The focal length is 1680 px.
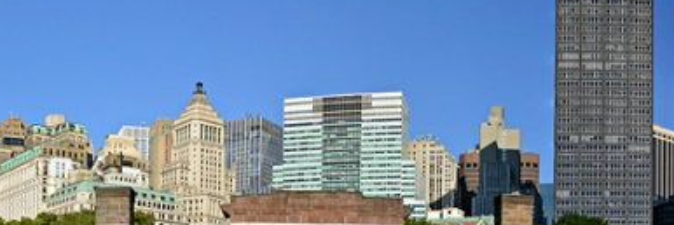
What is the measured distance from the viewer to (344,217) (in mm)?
48082

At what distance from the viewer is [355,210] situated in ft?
158

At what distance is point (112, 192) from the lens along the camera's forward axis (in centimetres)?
4970

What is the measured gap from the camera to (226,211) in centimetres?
4938

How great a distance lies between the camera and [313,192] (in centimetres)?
4880

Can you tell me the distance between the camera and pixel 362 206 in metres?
48.2

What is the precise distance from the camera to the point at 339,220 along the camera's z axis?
4808cm

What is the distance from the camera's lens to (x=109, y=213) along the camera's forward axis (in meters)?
49.7
